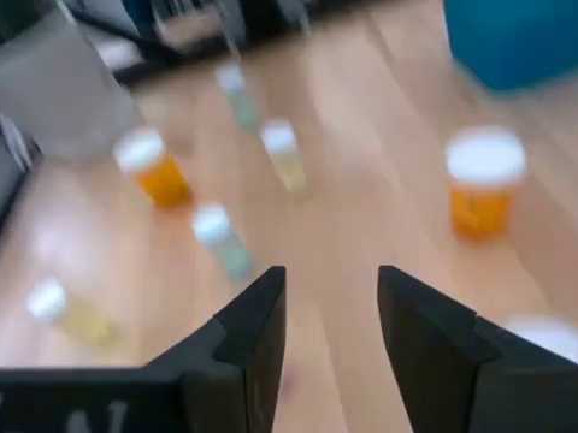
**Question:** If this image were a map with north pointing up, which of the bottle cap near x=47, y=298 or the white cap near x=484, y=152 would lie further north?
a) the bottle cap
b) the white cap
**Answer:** b)

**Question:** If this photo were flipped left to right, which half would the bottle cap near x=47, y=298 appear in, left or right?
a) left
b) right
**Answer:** b)

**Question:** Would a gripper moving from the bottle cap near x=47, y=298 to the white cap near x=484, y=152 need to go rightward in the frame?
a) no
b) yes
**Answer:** b)

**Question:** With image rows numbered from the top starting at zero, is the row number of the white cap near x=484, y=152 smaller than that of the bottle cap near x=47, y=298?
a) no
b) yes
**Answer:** b)

